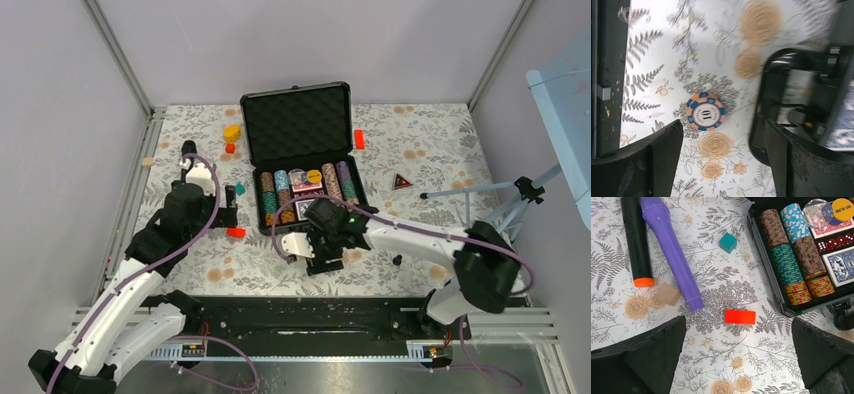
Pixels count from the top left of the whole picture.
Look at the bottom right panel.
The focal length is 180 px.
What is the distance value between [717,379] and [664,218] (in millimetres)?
307

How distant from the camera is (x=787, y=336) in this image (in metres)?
0.321

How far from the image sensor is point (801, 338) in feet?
0.384

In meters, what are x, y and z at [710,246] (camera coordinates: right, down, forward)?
(-0.022, -0.098, 0.360)

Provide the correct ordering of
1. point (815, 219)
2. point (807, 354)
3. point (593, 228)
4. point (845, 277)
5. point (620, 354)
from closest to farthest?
point (620, 354) < point (807, 354) < point (845, 277) < point (815, 219) < point (593, 228)

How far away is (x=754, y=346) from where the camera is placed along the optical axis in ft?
1.055

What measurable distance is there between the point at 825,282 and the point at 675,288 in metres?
0.274

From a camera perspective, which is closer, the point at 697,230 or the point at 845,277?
the point at 845,277

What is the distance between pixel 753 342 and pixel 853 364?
268 mm

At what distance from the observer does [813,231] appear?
326mm

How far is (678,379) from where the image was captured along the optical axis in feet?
1.052

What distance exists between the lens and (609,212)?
0.385 m

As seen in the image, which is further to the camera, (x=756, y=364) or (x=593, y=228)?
(x=593, y=228)

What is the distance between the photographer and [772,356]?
316 millimetres

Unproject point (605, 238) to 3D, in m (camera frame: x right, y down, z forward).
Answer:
(-0.231, -0.113, 0.375)

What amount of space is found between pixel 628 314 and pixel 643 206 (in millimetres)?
201

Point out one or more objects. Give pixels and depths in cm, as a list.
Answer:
- teal cube [728, 242]: 33.3 cm
- blue card deck [849, 264]: 31.0 cm
- tan block [667, 294]: 31.7 cm
- purple cylinder [671, 250]: 32.8 cm
- black orange-tipped marker [636, 242]: 33.6 cm
- red block [740, 316]: 31.6 cm

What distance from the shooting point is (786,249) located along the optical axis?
0.302 metres
